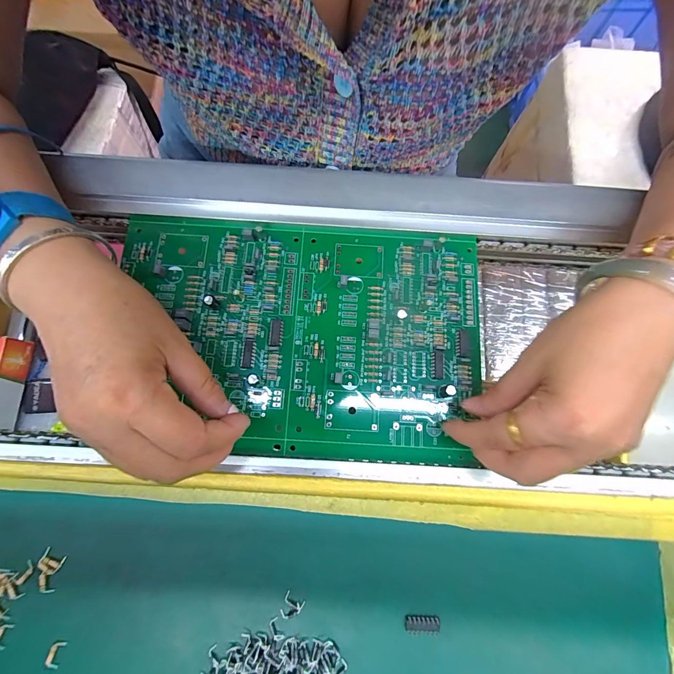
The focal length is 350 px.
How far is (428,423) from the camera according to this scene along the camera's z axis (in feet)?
0.76

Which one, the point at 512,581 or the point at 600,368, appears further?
the point at 512,581

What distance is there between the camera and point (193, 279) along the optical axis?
0.25 m

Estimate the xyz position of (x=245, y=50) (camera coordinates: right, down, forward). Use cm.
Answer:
(-5.7, -17.7, 21.4)

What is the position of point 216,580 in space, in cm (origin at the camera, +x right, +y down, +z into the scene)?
(-6.9, 14.1, 19.9)

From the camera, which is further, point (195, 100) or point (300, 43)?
point (195, 100)

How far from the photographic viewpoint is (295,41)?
20.8cm

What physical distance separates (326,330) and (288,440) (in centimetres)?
7.8

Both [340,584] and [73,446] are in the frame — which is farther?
[73,446]

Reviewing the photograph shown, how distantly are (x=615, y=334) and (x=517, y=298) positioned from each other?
200mm

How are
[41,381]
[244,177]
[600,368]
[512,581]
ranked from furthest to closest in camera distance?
[41,381] → [244,177] → [512,581] → [600,368]

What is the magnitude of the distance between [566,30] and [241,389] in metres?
0.29

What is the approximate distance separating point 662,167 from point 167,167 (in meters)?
0.36

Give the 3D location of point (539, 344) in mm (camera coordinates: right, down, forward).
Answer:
(112, 4, 192)

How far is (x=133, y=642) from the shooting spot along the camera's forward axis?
0.633ft

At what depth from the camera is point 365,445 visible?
0.23 meters

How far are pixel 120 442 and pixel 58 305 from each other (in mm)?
73

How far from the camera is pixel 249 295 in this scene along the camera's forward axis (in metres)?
0.25

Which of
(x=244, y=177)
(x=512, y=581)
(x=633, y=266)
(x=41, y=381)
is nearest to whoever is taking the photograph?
(x=633, y=266)

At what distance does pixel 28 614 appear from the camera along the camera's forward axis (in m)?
0.19

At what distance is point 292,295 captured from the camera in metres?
0.25

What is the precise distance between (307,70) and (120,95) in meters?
0.52

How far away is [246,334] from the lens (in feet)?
0.80
